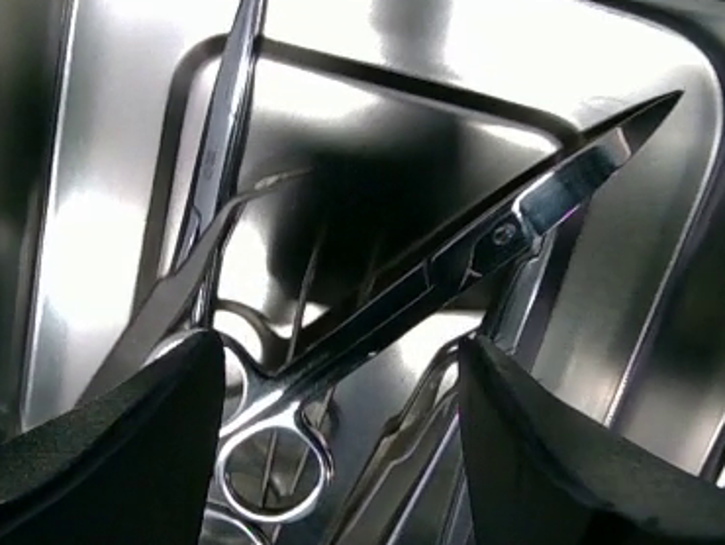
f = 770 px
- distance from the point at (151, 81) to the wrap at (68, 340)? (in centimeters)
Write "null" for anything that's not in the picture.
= null
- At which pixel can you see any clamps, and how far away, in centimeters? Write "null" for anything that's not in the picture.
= (518, 291), 17.5 centimeters
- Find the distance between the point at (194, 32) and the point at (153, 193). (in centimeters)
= 3.7
